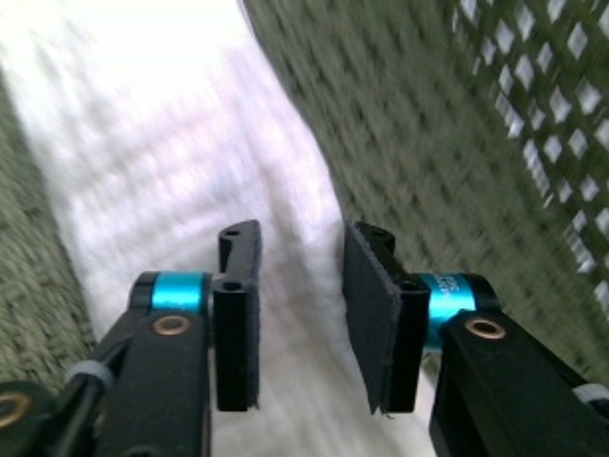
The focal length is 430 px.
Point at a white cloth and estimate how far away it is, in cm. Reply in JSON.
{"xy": [173, 143], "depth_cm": 12.8}
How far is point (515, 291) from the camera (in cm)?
14.4
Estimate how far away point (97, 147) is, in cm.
12.7
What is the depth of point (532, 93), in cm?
13.0
